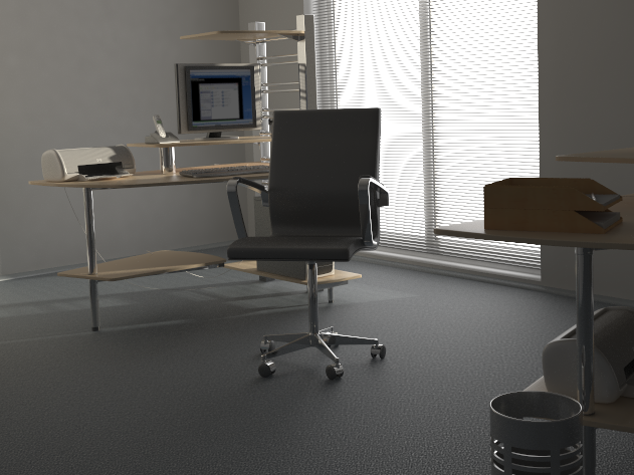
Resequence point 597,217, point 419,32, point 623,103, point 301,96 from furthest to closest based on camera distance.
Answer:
point 419,32
point 301,96
point 623,103
point 597,217

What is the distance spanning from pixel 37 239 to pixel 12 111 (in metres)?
0.86

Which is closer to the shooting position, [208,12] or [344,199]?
[344,199]

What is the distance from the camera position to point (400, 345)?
3.94m

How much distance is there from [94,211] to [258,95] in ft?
5.95

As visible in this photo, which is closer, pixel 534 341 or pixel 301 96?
pixel 534 341

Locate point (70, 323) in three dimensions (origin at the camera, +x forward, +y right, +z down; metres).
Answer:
(4.59, -1.25, 0.44)

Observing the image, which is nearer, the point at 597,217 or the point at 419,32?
the point at 597,217

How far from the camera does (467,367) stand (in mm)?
3599

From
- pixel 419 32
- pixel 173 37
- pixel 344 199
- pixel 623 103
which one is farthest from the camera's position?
pixel 173 37

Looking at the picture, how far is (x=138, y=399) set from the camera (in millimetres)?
3378

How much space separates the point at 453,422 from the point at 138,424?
1074 millimetres

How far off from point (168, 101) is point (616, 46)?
3.35 m

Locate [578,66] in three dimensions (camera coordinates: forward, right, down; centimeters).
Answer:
(453, 135, -88)

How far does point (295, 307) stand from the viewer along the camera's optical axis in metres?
4.75

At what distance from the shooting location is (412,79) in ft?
18.8

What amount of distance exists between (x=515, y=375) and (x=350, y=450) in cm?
95

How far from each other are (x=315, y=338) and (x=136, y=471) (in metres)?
1.15

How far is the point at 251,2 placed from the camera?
6655mm

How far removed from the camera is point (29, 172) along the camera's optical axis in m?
5.90

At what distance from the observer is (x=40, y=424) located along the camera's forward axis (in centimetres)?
316

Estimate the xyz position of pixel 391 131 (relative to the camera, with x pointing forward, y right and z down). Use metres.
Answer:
(5.93, 0.50, -0.71)

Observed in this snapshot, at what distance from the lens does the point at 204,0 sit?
21.6 feet
